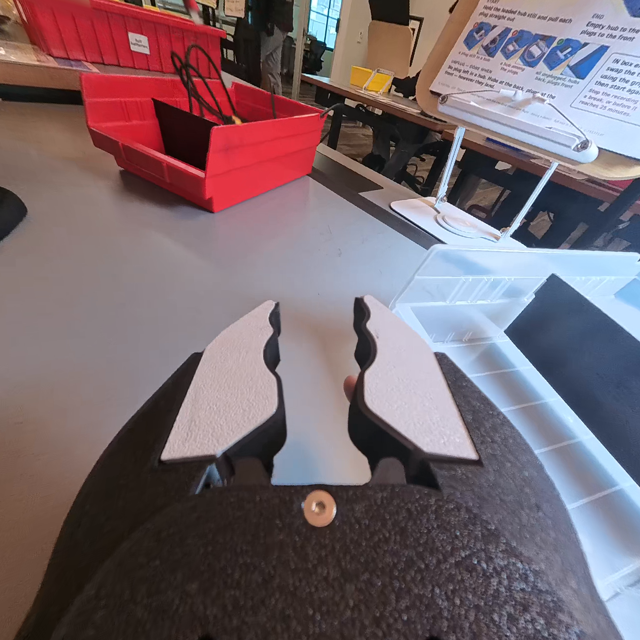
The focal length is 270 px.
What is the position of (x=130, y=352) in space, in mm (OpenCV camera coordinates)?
(-142, 25, 201)

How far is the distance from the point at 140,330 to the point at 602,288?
0.45m

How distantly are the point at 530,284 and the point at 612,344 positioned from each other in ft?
0.23

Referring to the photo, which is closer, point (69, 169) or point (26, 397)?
point (26, 397)

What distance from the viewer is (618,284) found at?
0.29 metres

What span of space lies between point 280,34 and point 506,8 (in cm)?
362.4

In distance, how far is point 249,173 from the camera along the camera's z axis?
1.238 feet

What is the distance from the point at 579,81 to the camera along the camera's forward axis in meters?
0.31

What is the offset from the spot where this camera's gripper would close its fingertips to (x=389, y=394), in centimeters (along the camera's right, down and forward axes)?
(2.1, 3.0, -6.7)

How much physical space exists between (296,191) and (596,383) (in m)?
0.46

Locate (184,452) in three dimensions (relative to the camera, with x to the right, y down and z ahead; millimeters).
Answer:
(-32, 31, 63)

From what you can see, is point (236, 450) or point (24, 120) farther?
point (24, 120)

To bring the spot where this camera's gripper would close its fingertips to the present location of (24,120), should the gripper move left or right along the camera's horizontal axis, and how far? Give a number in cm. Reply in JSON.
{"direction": "left", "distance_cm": 50.1}

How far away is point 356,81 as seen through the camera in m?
2.05

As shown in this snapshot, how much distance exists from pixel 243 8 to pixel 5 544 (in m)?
3.05

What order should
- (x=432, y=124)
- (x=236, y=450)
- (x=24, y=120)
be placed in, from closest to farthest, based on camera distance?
1. (x=236, y=450)
2. (x=24, y=120)
3. (x=432, y=124)

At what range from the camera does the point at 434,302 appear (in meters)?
0.23

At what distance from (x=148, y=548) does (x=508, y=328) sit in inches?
12.90

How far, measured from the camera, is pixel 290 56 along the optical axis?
15.868 ft

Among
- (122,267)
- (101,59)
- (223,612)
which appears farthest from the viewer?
(101,59)

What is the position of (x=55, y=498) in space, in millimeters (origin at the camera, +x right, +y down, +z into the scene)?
(-136, 91, 138)

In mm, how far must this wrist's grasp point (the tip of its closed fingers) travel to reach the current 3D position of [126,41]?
913

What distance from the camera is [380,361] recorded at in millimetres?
89

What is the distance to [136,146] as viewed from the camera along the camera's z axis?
0.34 meters

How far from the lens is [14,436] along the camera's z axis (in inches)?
6.00

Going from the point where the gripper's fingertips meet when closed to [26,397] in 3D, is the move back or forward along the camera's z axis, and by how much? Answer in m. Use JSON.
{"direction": "forward", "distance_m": 0.023}

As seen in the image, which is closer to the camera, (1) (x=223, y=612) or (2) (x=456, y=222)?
(1) (x=223, y=612)
